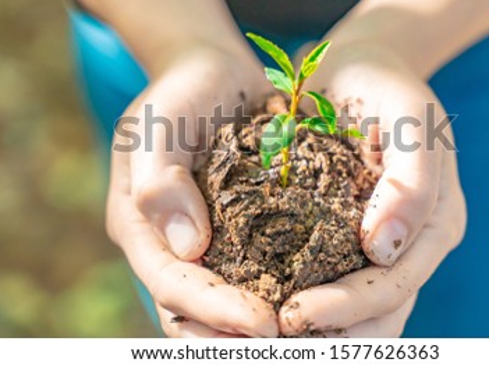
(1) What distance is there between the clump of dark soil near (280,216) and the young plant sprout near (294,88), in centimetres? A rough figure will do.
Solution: 6 cm
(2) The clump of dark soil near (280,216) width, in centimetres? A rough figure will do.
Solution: 8 cm
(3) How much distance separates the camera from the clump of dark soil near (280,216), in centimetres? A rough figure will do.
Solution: 57 cm
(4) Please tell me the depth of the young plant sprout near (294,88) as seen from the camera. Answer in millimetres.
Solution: 572 mm
